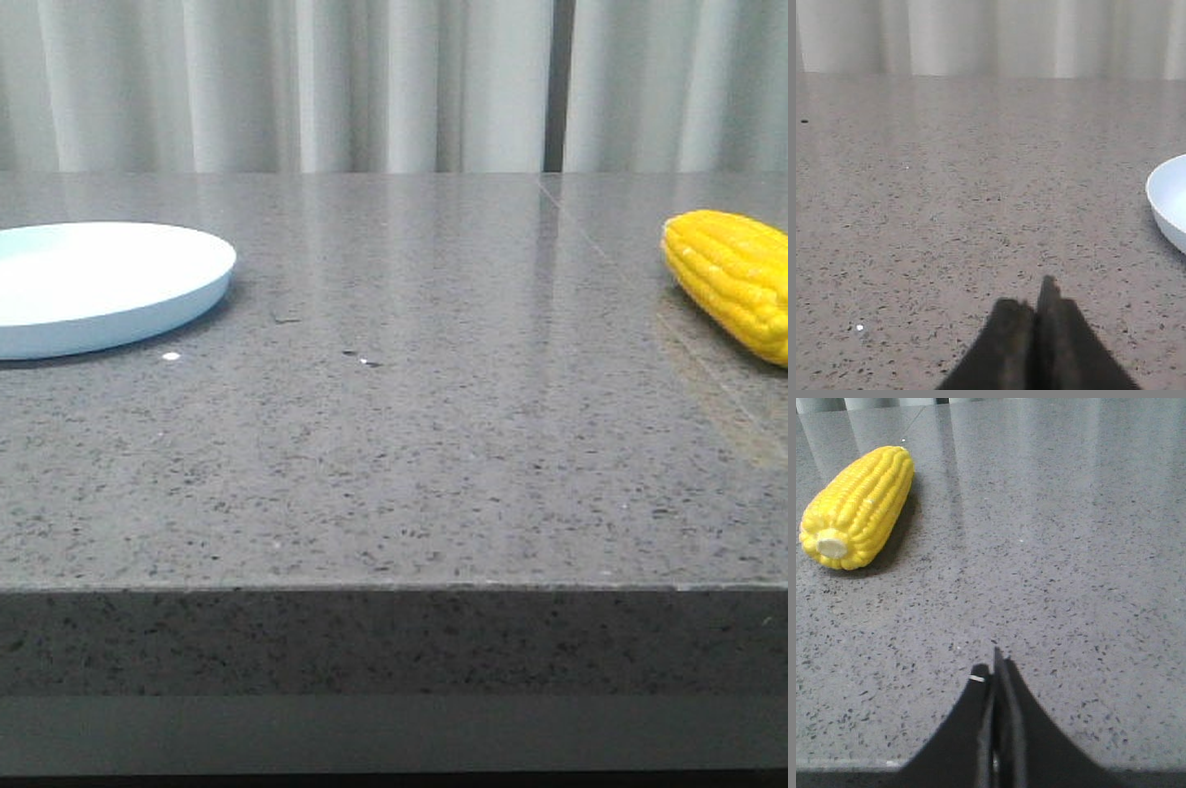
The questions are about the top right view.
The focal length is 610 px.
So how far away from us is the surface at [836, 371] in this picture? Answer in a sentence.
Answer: The surface at [836, 371] is at a depth of 9.4 inches.
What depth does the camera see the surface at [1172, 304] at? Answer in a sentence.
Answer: The surface at [1172, 304] lies at roughly 10.8 inches from the camera.
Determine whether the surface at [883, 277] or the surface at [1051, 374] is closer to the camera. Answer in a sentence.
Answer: Looking at the surface at [883, 277] and the surface at [1051, 374], the camera sits closer to the surface at [1051, 374].
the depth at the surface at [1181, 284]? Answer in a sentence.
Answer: From where the picture was taken, the surface at [1181, 284] is about 11.4 inches away.
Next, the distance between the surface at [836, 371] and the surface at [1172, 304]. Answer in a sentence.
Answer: The segment joining the surface at [836, 371] and the surface at [1172, 304] has a length of 5.8 inches.
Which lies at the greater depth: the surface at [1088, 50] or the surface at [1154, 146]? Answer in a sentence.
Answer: Out of the surface at [1088, 50] and the surface at [1154, 146], the one further from the camera is the surface at [1088, 50].
